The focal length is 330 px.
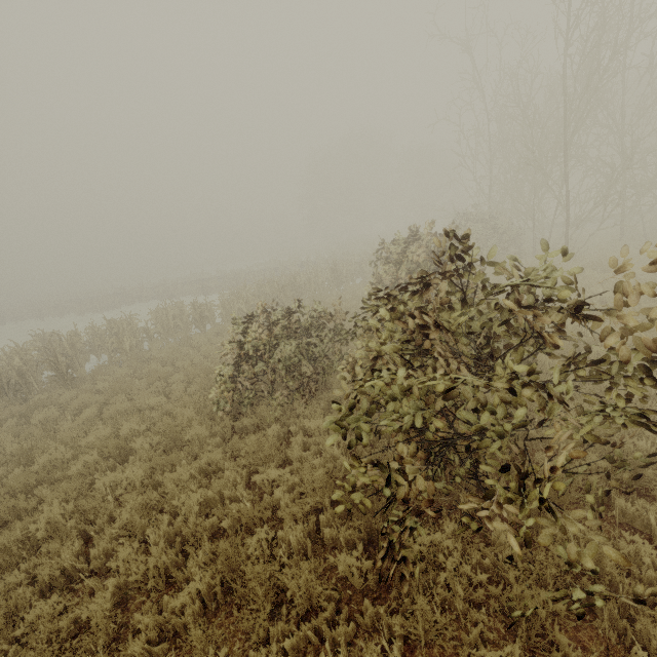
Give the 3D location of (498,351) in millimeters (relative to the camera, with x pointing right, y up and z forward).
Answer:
(2154, -293, 4164)

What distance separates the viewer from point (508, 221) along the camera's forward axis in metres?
18.0

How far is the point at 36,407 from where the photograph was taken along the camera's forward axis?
416 inches

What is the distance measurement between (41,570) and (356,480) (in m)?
4.73

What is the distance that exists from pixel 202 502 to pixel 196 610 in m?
1.73

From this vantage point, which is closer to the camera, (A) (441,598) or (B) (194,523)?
(A) (441,598)

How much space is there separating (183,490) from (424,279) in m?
5.32

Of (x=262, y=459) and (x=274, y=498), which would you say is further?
(x=262, y=459)

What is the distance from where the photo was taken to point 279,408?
759 cm

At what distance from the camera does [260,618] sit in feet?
11.7

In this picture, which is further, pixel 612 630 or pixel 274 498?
pixel 274 498

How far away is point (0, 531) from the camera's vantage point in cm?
548

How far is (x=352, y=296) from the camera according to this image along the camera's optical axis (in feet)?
55.6

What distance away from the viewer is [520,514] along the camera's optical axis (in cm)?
271

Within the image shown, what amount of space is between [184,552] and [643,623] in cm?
543

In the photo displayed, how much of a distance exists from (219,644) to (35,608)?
271cm

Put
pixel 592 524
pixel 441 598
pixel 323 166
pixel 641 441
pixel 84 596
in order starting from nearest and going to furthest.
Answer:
pixel 592 524, pixel 441 598, pixel 84 596, pixel 641 441, pixel 323 166

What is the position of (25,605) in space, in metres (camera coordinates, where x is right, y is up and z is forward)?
(-3.84, -3.50, 4.16)

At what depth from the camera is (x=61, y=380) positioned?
11.9 metres

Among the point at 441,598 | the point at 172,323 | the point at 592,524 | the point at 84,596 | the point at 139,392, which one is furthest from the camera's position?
the point at 172,323

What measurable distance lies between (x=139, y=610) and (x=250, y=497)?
186 cm

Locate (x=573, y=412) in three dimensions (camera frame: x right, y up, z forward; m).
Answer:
(4.25, -1.45, 5.70)
